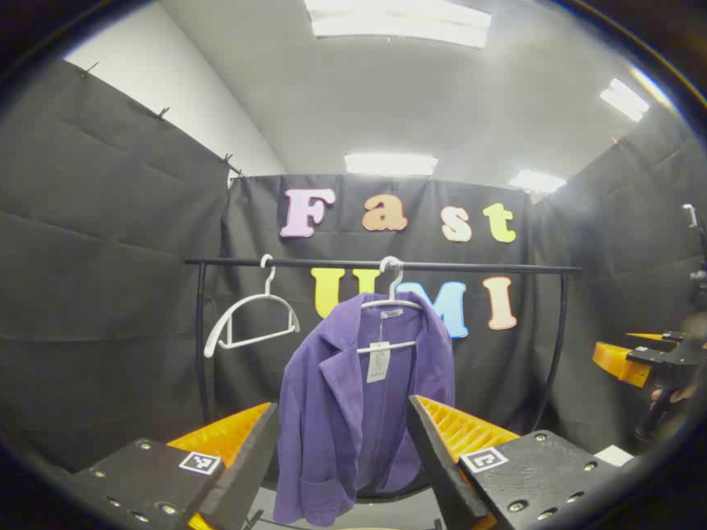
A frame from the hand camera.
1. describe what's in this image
A purple jacket on a white hanger and an empty white hanger hang from a black rail, in front of dark curtains with colourful letters reading Fast UMI, with orange and black gripper fingers in the foreground.
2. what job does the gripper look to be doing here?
Handling a jacket on a clothes rack
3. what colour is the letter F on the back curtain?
Pink / light purple
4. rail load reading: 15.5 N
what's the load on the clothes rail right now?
The load on the rail is 15.5 N.
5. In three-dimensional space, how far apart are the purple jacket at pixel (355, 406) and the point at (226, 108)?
I'd say 8.3 feet.
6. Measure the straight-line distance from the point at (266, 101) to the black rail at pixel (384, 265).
They're about 8.5 feet apart.
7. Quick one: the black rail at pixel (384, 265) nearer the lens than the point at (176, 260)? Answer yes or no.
yes
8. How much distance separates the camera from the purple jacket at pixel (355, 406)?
Somewhere near 1.3 feet.
